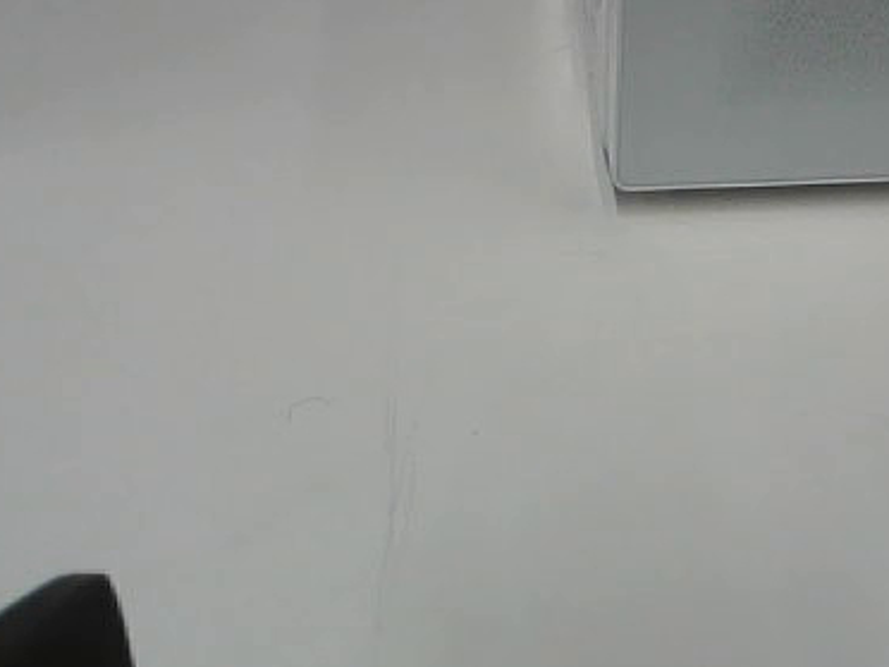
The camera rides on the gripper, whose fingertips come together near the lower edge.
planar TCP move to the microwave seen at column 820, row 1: 8.9 centimetres right, 3.3 centimetres up.
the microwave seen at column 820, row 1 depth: 47.4 centimetres.
